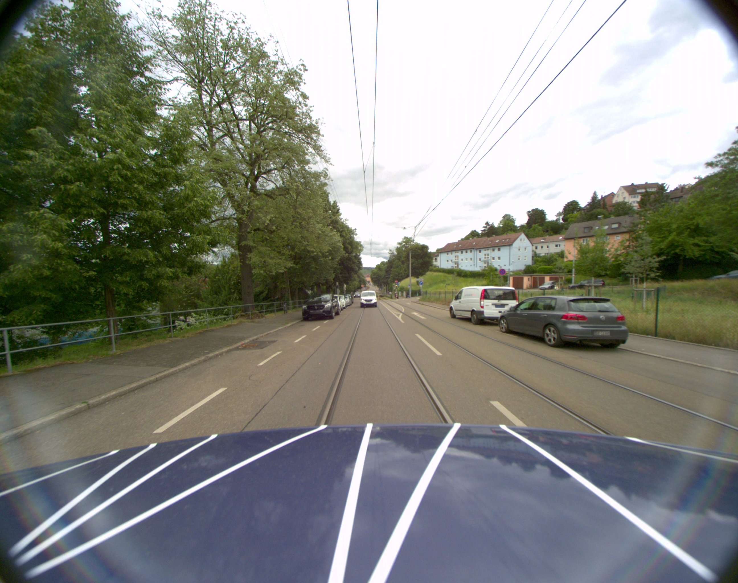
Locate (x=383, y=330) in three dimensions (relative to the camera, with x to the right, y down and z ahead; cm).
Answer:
(57, 160, 1151)

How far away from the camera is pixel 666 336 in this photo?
7.93 meters

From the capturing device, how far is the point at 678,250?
33739mm

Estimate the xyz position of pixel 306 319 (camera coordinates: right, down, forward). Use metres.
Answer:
(-4.02, 1.60, 16.37)

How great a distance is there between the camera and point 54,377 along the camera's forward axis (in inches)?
209

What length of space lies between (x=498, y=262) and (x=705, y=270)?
44.6 metres

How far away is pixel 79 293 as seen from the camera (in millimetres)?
6433

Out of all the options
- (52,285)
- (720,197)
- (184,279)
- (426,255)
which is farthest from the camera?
(426,255)

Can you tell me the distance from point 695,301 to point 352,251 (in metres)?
39.6

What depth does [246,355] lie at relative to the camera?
783 cm

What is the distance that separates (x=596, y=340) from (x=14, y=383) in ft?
40.7

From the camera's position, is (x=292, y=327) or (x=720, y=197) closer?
(x=292, y=327)

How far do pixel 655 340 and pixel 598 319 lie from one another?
11.9ft

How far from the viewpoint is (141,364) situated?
6470mm

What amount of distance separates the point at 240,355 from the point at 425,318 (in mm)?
11459

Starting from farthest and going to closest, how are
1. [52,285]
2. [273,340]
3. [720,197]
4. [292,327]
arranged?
[720,197] → [292,327] → [273,340] → [52,285]

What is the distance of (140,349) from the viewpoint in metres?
7.84

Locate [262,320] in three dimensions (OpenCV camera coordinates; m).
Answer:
(-6.52, 1.55, 15.61)

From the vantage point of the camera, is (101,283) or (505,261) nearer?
(101,283)

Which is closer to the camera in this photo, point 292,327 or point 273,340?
point 273,340

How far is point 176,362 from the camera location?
22.0ft

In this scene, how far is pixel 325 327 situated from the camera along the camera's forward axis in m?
13.4

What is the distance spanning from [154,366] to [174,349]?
6.36 ft
